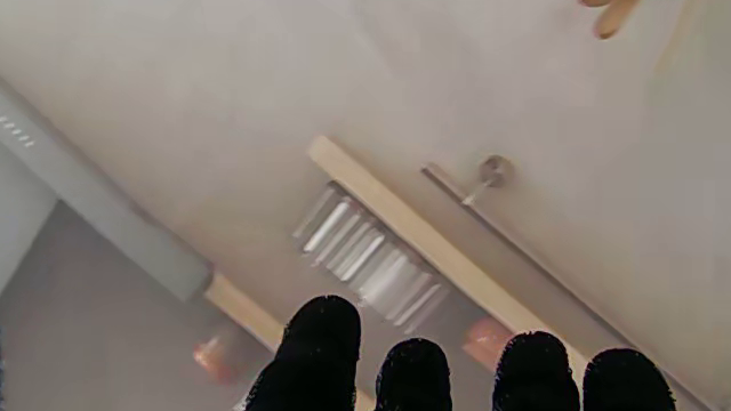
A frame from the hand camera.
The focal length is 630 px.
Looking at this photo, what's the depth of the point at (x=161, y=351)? 76.5 centimetres.
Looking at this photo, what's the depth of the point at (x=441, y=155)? 62.1 centimetres.
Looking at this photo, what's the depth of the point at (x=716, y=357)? 61.0 centimetres.
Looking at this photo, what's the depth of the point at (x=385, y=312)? 67.6 centimetres.
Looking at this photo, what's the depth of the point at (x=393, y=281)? 66.5 centimetres.
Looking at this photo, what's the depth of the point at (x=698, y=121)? 55.9 centimetres.
